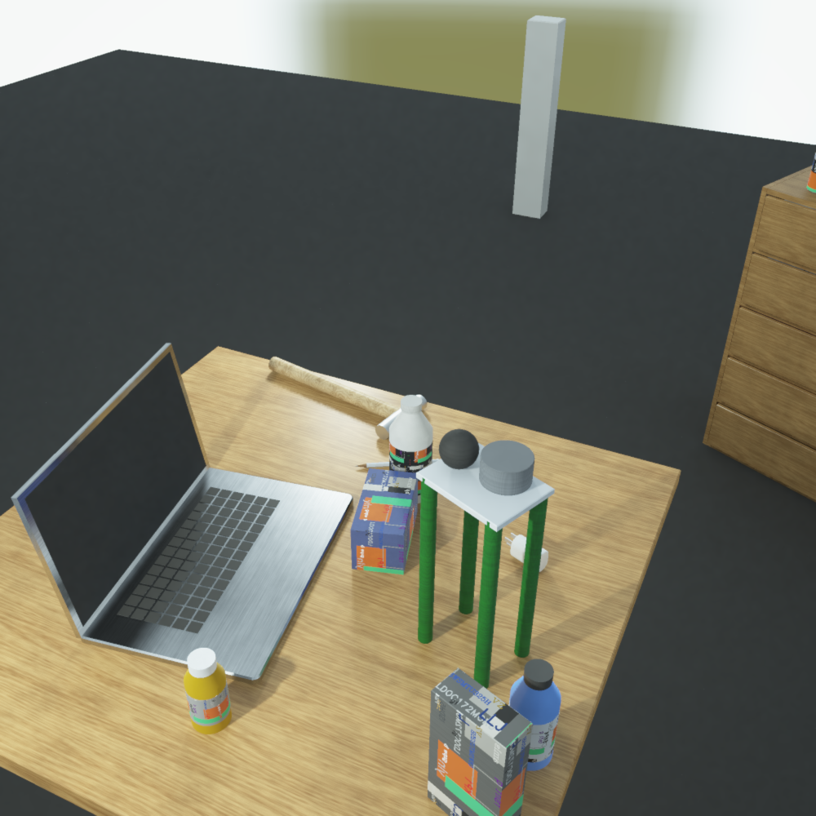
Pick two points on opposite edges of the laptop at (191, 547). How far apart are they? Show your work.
True span ~ 35.0 cm
Endpoints: (66, 442), (287, 628)
Apparent span = sqrt((287 - 66)**2 + (628 - 442)**2) = 289 px
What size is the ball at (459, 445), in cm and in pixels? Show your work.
True span ~ 4.2 cm
Endpoints: (459, 429), (459, 468)
Apparent span = 468 - 429 = 39 px
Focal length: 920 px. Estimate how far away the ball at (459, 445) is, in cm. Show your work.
Distance from the camera = focal length * true span / apparent span = 920 * 4.2 / 39 = 99.1 cm
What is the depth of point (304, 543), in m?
1.259
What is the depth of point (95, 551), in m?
1.138
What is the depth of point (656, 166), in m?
4.669
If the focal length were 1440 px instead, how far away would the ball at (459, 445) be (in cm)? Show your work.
Distance from the camera = focal length * true span / apparent span = 1440 * 4.2 / 39 = 155.1 cm
